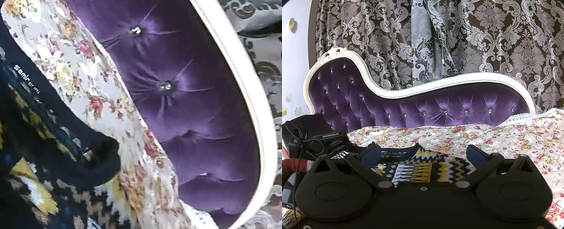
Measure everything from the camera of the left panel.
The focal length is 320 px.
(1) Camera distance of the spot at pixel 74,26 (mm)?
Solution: 358 millimetres
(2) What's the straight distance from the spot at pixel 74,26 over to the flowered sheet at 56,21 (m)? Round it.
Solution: 0.03 metres
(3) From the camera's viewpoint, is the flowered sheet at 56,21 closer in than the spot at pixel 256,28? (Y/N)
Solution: Y
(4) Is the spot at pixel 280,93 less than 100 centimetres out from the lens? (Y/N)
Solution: Y
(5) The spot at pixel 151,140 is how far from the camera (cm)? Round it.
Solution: 49 centimetres
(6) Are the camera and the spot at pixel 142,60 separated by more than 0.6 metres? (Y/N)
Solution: N
